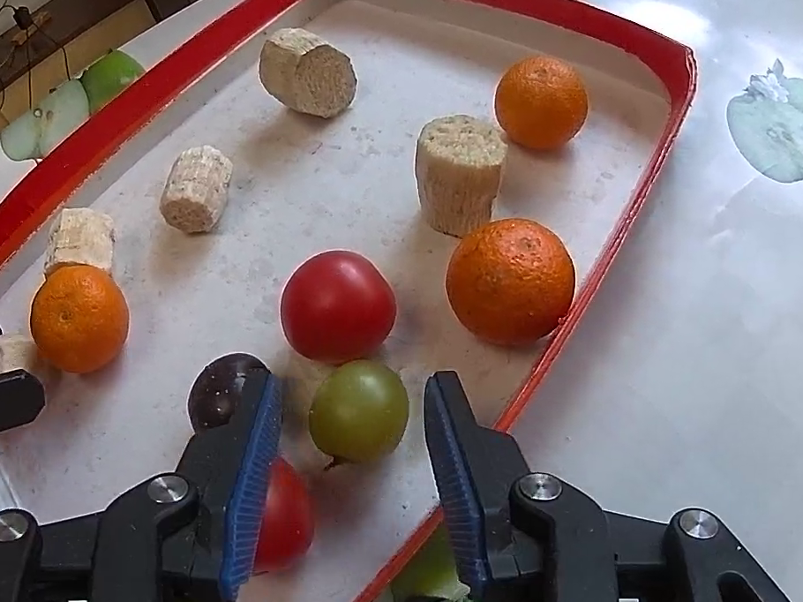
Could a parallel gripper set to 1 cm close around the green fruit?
Nope.
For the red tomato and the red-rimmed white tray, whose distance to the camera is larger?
The red-rimmed white tray.
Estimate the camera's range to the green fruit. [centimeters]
The camera is 12.5 cm from the green fruit.
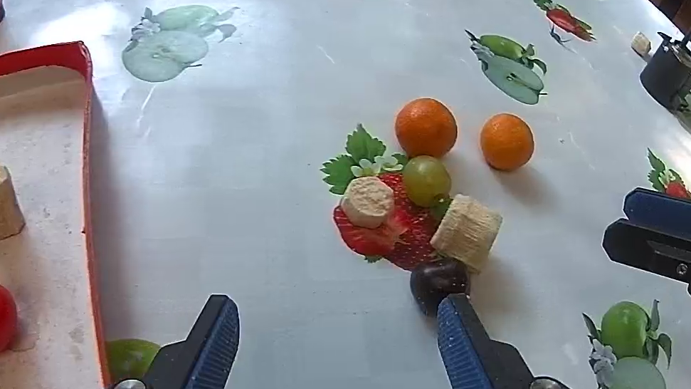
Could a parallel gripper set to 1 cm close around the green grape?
Nope.
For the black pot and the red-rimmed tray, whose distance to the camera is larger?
The black pot.
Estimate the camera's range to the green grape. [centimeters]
The camera is 22.3 cm from the green grape.
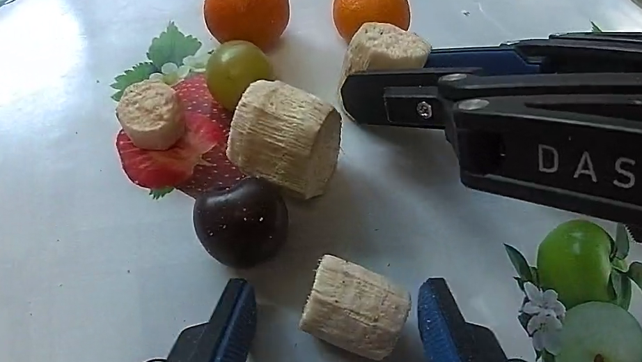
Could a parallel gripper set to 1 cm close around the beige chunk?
Nope.
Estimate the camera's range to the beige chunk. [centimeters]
The camera is 10.9 cm from the beige chunk.
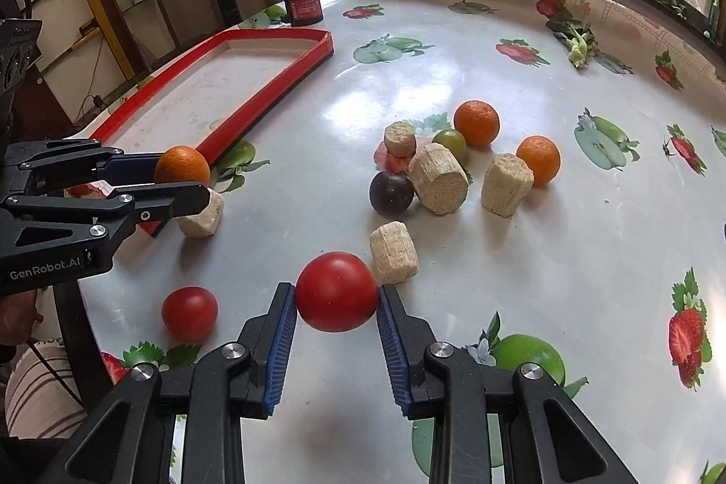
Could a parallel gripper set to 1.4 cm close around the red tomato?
Nope.
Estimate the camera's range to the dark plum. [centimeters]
The camera is 18.0 cm from the dark plum.
